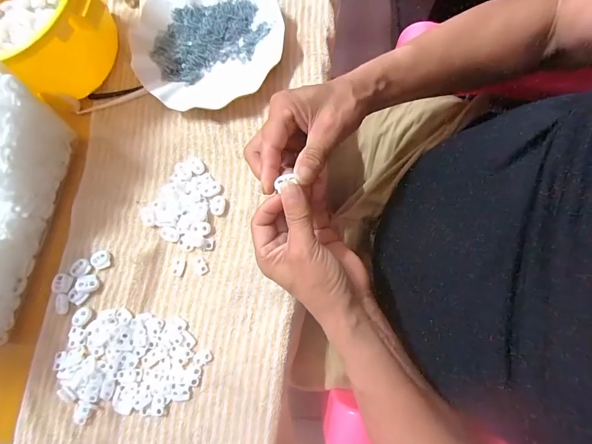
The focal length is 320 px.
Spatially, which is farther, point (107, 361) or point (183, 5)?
point (183, 5)

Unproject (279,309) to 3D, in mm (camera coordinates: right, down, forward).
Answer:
(-17, 92, 339)

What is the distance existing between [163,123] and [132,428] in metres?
0.338

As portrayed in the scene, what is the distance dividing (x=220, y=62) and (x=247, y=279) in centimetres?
26.9

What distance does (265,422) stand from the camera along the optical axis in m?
0.320

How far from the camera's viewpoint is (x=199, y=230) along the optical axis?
0.357m

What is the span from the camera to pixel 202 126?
38.5 centimetres

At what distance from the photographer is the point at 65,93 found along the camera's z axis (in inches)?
15.06

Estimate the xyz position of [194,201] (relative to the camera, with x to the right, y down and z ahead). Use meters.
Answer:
(-0.115, -0.023, 0.363)

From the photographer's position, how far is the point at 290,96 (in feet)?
0.914

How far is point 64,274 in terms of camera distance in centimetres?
35.8

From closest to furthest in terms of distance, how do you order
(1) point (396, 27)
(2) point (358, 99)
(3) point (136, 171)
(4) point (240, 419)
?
(2) point (358, 99) → (4) point (240, 419) → (3) point (136, 171) → (1) point (396, 27)

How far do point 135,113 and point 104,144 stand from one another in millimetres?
54

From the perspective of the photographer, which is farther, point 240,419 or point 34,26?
point 34,26

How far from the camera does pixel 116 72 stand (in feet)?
1.354

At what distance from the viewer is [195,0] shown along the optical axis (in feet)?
1.350

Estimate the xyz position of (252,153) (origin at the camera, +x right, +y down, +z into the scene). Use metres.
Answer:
(-0.041, -0.065, 0.304)

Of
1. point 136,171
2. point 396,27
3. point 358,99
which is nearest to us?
point 358,99

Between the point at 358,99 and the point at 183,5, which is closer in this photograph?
the point at 358,99

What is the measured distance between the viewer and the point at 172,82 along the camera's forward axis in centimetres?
38.8

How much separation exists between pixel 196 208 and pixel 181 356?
15.7cm

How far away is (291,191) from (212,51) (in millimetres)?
247

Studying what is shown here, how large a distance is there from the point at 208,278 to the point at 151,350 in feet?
0.306
